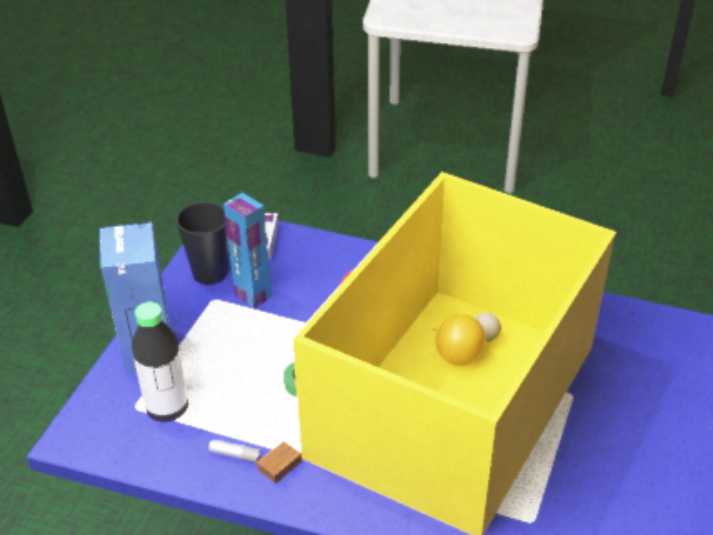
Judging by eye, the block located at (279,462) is 1.34 m from the camera.
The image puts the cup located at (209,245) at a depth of 1.56 m.
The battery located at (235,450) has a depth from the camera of 1.35 m.
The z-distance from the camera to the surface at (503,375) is 1.46 m.
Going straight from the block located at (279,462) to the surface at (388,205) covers 1.55 m.
